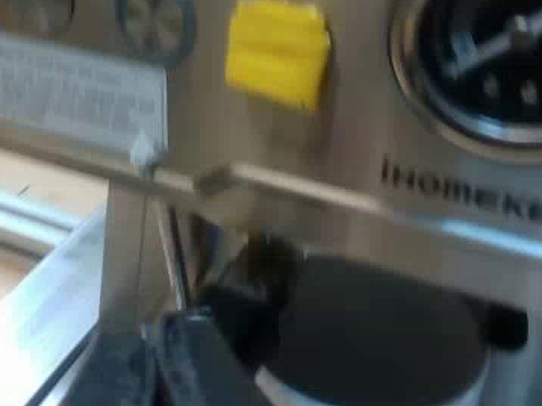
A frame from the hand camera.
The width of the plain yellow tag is 0.8 in.
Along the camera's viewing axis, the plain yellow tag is 7.5 in out.
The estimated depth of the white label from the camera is 8.9 in.
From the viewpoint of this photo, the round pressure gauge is 6.9 in away.
